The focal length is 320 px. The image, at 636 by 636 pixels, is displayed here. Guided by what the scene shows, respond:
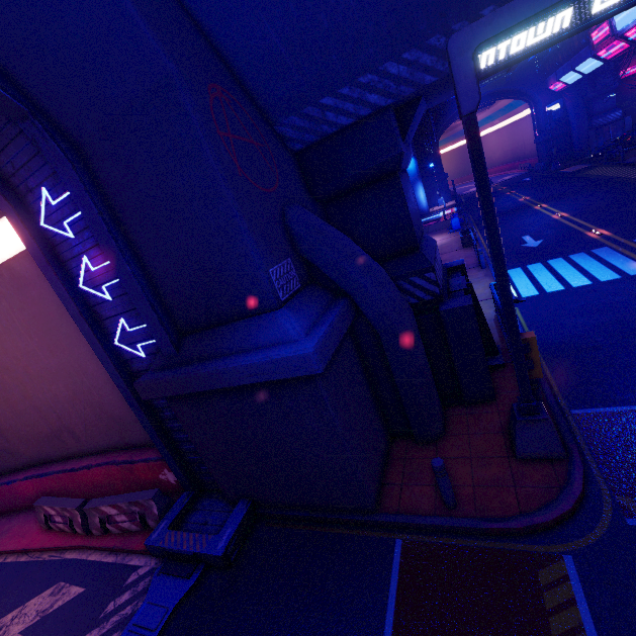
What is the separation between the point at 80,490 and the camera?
10.9m

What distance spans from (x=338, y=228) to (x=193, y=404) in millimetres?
5546

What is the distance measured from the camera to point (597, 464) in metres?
5.96

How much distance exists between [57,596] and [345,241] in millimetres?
10840

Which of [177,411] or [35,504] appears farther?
[35,504]

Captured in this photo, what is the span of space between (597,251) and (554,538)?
14.2m

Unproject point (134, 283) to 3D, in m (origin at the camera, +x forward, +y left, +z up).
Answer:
(6.25, 3.54, 0.66)

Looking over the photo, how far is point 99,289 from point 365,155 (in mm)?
6538

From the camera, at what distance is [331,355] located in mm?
5499

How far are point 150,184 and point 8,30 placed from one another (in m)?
2.48

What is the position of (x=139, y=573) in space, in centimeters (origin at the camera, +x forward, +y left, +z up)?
(751, 416, -594)

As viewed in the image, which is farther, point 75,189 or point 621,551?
point 75,189

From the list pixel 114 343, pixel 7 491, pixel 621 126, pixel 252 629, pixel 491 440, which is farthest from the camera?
pixel 621 126

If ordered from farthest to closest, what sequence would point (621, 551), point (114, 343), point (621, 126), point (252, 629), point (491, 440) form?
point (621, 126) > point (114, 343) > point (491, 440) > point (252, 629) > point (621, 551)

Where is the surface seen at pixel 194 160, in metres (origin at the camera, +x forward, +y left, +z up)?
(5.10, 1.94, 2.48)

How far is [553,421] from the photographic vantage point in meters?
6.93

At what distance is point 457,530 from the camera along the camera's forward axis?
572 centimetres

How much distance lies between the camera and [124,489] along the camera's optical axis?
10318 mm

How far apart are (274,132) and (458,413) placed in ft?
25.9

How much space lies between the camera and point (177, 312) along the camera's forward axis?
6.60 m

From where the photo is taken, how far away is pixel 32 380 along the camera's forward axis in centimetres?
1009

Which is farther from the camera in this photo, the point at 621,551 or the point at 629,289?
the point at 629,289

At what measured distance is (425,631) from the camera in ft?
15.4
